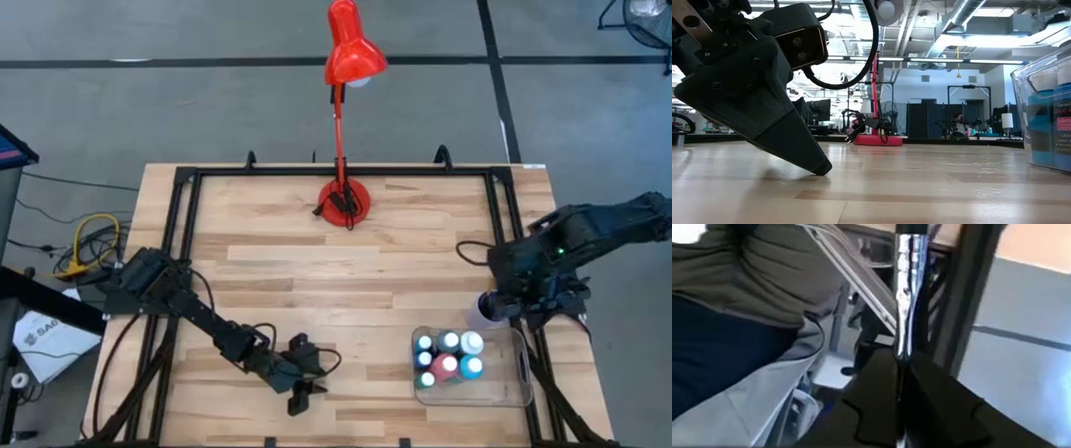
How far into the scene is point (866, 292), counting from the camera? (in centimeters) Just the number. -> 38.2
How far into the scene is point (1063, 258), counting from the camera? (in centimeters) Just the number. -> 41.8
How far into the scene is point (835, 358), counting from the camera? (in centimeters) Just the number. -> 96.0
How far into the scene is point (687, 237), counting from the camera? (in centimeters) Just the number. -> 18.1
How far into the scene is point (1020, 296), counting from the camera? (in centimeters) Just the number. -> 201.7
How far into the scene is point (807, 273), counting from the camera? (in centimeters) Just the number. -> 85.4
